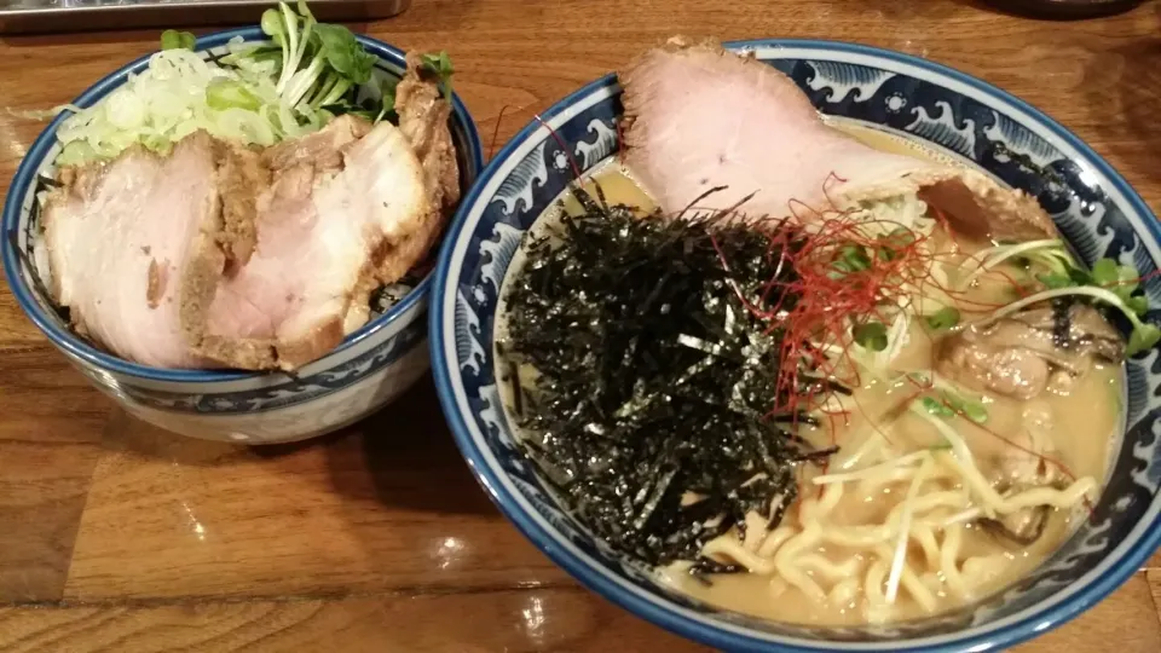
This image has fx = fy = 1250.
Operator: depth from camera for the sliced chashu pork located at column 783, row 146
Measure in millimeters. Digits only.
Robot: 374
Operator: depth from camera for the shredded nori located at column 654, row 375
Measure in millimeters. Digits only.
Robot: 328
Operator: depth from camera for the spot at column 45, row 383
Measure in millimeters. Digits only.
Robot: 381
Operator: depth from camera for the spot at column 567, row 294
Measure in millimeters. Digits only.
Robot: 348
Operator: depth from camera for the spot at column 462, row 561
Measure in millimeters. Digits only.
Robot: 342
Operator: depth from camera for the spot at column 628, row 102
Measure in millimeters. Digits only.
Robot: 382
